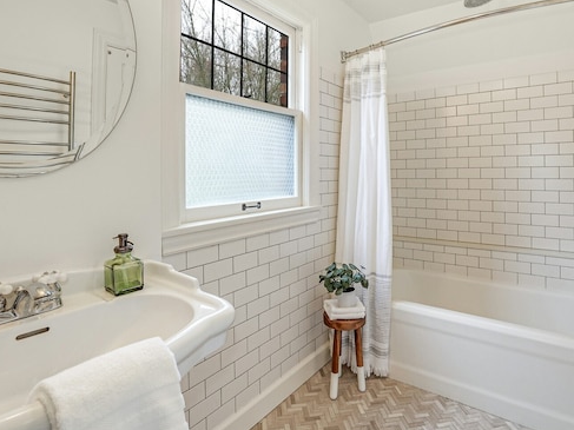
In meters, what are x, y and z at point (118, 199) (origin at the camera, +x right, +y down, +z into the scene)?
(-0.58, -0.06, 1.21)

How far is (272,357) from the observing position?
6.37ft

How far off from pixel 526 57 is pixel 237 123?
213 centimetres

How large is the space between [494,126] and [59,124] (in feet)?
8.72

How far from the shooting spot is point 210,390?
1615 millimetres

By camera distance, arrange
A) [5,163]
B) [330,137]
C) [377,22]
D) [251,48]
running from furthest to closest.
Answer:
[377,22] → [330,137] → [251,48] → [5,163]

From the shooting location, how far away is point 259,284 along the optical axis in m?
1.82

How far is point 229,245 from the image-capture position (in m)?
1.64

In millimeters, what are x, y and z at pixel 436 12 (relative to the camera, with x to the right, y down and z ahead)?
(1177, -1591, 2485)

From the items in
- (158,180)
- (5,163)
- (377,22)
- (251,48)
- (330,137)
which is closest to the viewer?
(5,163)

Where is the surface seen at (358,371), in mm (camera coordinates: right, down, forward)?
(448, 957, 2063)

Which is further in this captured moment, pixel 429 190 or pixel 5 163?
pixel 429 190

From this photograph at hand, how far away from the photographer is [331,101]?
7.44 ft

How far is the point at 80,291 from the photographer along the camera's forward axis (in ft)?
3.65

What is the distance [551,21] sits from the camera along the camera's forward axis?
2.13 m

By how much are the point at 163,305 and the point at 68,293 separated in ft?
0.94

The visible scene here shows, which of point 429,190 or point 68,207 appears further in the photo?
point 429,190

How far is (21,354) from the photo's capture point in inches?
35.6

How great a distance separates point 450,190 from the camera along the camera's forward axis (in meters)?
2.64

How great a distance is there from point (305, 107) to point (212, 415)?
1730mm

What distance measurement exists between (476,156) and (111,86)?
2462 mm

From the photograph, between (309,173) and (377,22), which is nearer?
(309,173)

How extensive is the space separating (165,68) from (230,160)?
21.0 inches
